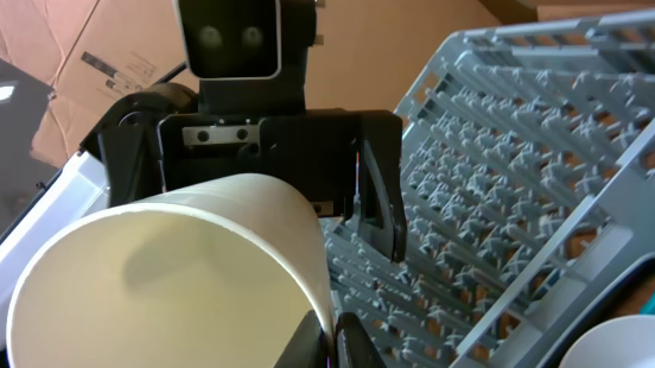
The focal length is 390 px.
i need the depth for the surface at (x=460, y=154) Around 59 cm.
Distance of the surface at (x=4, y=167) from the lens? Depth: 278 cm.
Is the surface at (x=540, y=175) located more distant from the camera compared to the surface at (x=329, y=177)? yes
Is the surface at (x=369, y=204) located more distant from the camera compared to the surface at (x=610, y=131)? no
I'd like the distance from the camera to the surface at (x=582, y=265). About 30 cm.
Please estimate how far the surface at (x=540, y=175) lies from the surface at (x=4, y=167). 349 cm or so.
